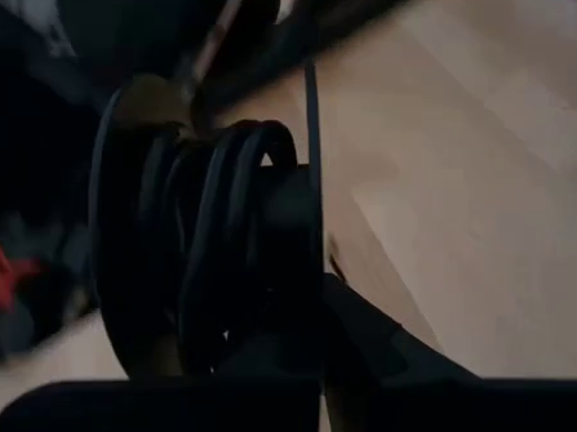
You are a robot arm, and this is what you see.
the depth at the spot at (138, 121) (cm)?
Answer:
Around 10.1 centimetres.
Please tell me the depth of the spot at (98, 169) as seen from the camera. [cm]
Answer:
It's roughly 8.8 centimetres from the lens.
In this picture, how far from the camera is the spot at (443, 308) (cm)?
Answer:
28.5 centimetres or so.
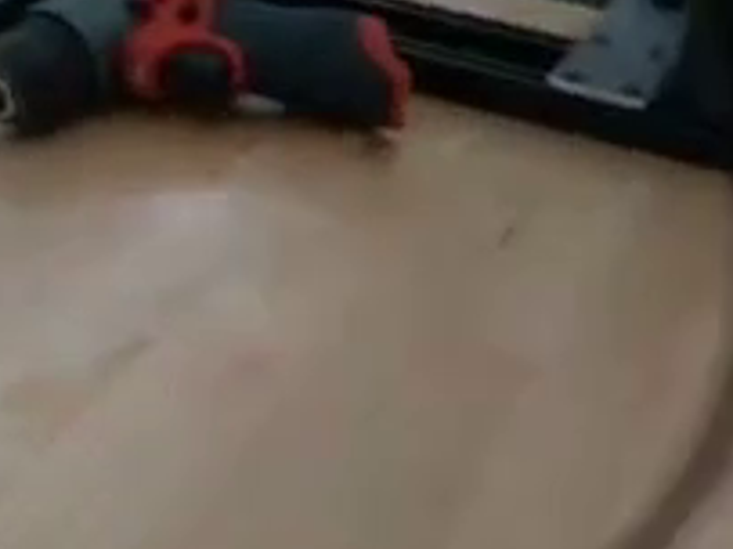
the depth at the spot at (518, 482) (cm)?
Answer:
Around 37.5 centimetres.
Please tell me the depth of the spot at (478, 106) as seen from the camera. [cm]
Answer:
It's roughly 61.9 centimetres from the lens.
In this picture, how far from the camera is the spot at (250, 381) (cm)?
Answer:
41.1 centimetres or so.
